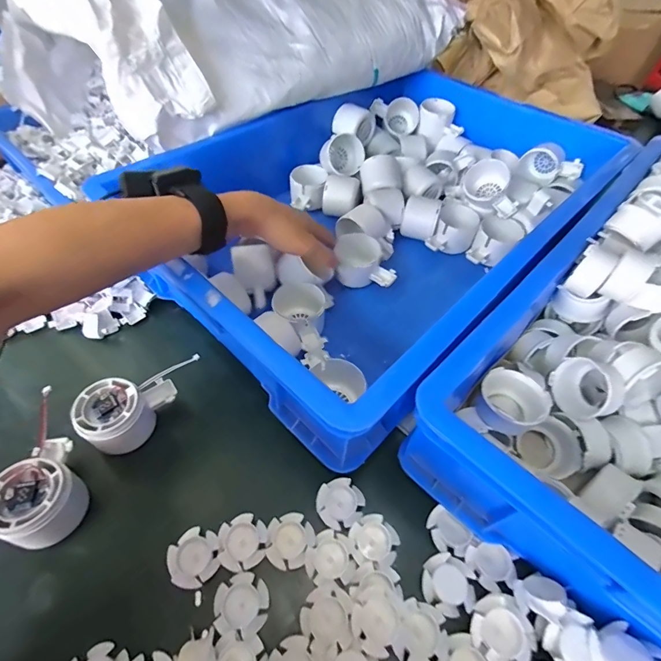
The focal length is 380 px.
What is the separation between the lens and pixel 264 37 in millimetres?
499

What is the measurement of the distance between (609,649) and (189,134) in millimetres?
631

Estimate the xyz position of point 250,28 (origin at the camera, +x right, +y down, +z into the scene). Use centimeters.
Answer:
(-10.6, -40.0, 49.6)

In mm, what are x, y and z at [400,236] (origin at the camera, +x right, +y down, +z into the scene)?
(103, -138, 550)

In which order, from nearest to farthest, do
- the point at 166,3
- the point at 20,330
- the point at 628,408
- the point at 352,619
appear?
1. the point at 352,619
2. the point at 628,408
3. the point at 20,330
4. the point at 166,3

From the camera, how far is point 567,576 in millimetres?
288

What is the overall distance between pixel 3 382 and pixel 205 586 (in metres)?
0.295

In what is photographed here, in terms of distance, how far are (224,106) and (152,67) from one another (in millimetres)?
92

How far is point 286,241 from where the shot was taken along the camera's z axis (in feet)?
1.239

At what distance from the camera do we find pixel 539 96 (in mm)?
702

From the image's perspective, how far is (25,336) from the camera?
43.2 cm

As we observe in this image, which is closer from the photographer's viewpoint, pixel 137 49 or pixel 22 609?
pixel 22 609

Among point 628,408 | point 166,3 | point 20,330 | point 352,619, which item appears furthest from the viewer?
point 166,3

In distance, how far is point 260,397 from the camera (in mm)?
402

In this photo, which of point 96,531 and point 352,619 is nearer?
point 352,619

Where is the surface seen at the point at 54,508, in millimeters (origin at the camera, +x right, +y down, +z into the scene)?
(-210, 136, 286)

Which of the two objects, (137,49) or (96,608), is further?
(137,49)

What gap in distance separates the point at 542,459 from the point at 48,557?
442 millimetres

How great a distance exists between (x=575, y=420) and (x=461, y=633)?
19.6 centimetres

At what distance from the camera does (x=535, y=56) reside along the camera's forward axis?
0.622 m

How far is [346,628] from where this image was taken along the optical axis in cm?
27.6

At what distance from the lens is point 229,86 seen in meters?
0.497

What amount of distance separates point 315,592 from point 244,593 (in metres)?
0.055
